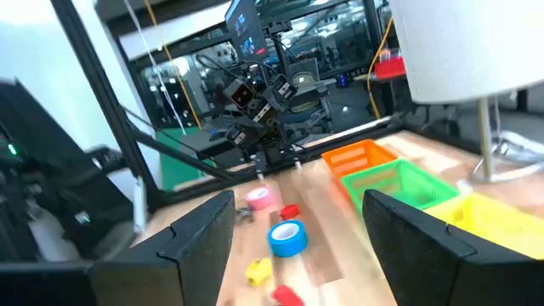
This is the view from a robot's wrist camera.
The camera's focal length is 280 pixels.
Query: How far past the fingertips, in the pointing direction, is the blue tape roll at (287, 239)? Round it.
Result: 24 centimetres
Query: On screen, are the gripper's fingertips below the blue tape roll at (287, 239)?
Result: no
